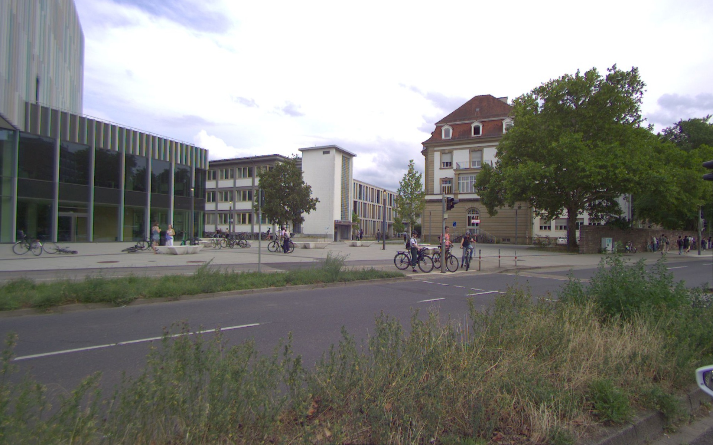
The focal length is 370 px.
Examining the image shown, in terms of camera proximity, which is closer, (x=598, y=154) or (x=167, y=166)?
(x=598, y=154)

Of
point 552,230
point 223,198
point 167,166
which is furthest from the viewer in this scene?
point 552,230

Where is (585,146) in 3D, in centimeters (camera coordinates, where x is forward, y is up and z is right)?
(3576, 740, 2211)

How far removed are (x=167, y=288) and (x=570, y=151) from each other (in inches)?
1218

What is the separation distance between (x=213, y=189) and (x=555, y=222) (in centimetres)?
5591

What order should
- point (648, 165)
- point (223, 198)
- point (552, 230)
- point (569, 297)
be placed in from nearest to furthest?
point (569, 297) → point (648, 165) → point (223, 198) → point (552, 230)

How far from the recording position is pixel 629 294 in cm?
445

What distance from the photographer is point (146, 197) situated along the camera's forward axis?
35.1 metres

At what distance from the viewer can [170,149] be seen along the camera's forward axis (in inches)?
1470

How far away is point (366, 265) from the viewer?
51.2 feet

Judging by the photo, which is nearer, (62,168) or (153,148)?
(62,168)

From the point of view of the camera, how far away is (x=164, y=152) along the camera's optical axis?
3682cm

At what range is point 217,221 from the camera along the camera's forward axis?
5457 centimetres

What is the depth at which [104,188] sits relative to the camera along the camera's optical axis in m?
31.7

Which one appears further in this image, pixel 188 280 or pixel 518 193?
pixel 518 193

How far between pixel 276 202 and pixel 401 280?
11834 millimetres

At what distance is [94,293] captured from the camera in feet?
25.4

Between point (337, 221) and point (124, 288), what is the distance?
44.9m

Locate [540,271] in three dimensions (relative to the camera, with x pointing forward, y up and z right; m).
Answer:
(15.00, -1.84, 7.43)

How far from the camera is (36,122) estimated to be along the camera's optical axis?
27.1m

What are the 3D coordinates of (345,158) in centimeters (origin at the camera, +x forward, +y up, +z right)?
(5545, 965, -210)

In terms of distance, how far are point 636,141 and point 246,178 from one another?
4505 centimetres

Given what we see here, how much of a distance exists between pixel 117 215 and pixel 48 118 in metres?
8.79
